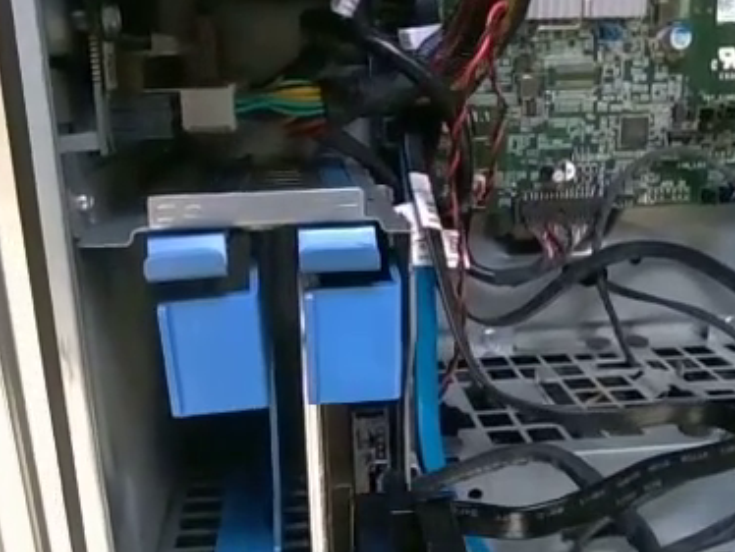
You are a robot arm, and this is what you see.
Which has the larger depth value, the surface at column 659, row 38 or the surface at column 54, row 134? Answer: The surface at column 659, row 38
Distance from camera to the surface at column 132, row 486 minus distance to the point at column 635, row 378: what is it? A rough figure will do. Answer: -10 cm
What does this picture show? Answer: It shows the inside of an open computer case, with blue plastic drive-bay parts, a green circuit board and a tangle of cables.
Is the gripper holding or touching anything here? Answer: No gripper is visible in the photo, so I can't see it holding or touching anything.
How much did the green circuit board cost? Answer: The photo can't tell us what the circuit board cost.
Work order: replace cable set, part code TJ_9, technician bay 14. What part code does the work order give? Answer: The part code is TJ_9.
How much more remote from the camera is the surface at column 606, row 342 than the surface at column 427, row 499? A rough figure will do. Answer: 19 cm
